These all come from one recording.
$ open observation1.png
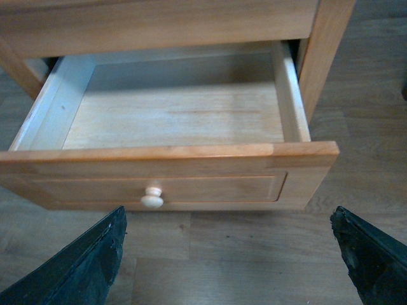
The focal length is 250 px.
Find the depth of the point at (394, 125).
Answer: The camera is 27.3 inches from the point at (394, 125).
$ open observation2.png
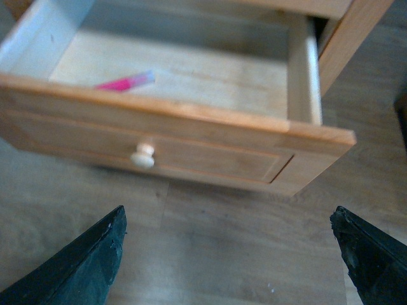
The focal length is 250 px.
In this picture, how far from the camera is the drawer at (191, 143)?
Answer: It's 9.6 inches away.
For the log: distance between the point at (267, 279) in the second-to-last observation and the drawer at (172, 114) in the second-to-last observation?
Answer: roughly 15.6 inches
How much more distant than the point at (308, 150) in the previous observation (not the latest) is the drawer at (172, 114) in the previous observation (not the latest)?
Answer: Just about 7.4 inches.
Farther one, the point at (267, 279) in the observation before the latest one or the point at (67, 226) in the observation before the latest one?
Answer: The point at (67, 226) in the observation before the latest one is farther.
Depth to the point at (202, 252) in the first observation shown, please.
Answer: I'd say 22.6 inches.
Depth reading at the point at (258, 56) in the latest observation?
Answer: I'd estimate 15.5 inches.
